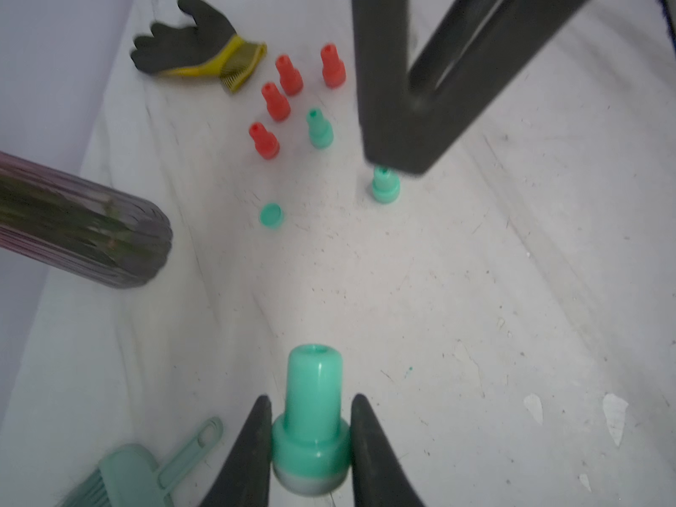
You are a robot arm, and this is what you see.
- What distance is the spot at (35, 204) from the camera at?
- 8.4 inches.
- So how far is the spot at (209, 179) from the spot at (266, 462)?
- 13.6 inches.
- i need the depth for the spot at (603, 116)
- 10.4 inches.
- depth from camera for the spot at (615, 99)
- 10.4 inches.
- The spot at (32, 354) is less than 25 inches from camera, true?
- Yes.
